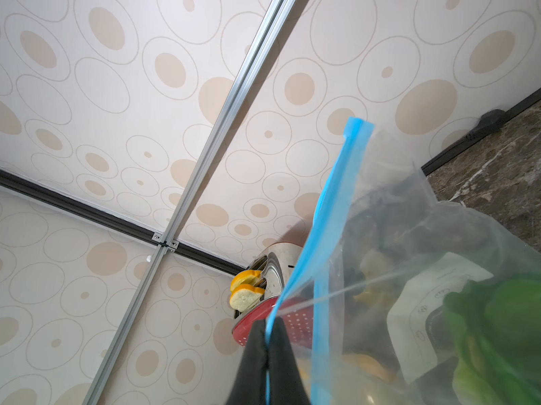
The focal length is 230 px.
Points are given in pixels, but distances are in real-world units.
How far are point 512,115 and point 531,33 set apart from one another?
0.392 ft

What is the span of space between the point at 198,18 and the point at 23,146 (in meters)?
0.593

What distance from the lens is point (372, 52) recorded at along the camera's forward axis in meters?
0.393

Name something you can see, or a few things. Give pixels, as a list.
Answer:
- chinese cabbages (524, 332)

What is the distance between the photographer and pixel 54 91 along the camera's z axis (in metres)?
0.477

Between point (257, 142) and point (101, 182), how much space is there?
48.4cm

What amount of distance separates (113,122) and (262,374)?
24.36 inches

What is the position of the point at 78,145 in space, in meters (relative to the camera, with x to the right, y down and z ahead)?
(-0.488, -0.136, 0.570)

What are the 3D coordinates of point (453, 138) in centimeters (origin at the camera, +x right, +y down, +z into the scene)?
(38.6, -12.6, 48.2)

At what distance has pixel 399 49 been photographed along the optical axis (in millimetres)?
387

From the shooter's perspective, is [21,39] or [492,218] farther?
[21,39]

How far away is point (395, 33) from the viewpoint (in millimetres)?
373

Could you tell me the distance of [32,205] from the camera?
0.673 m

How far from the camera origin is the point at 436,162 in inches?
19.43

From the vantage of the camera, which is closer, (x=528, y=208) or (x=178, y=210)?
(x=528, y=208)

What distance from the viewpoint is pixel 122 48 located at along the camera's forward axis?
16.24 inches

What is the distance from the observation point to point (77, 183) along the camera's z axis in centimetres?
66.8

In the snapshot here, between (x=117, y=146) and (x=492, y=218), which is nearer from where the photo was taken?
(x=492, y=218)
